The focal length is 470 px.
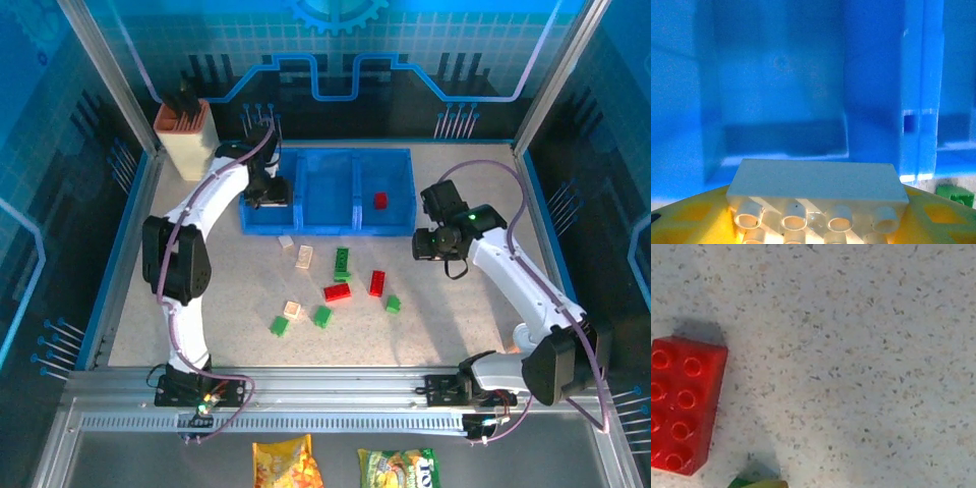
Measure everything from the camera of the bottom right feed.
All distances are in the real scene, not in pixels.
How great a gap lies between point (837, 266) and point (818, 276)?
0.037ft

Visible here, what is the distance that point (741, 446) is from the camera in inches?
10.28

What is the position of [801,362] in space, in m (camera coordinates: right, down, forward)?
(-0.006, -0.002, 0.249)

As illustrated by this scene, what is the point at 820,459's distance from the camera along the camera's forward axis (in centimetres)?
25.5

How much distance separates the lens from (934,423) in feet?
0.794

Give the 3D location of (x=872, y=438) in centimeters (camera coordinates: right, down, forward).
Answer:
(3.1, 3.8, 24.9)

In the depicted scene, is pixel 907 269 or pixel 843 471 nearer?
pixel 907 269

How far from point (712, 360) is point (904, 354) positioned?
95 millimetres

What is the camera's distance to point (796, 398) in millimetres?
252

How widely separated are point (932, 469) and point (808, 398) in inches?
2.95

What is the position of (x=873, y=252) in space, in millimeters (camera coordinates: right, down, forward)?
(30, -57, 234)

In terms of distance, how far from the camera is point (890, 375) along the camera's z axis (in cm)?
24.2

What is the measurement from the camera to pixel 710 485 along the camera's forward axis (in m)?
0.267

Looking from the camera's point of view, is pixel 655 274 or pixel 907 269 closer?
pixel 907 269

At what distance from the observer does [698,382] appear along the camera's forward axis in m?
0.239

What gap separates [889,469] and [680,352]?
121mm

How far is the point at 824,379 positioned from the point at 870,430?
36mm

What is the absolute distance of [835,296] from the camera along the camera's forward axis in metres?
0.241

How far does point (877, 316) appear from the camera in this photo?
0.783ft
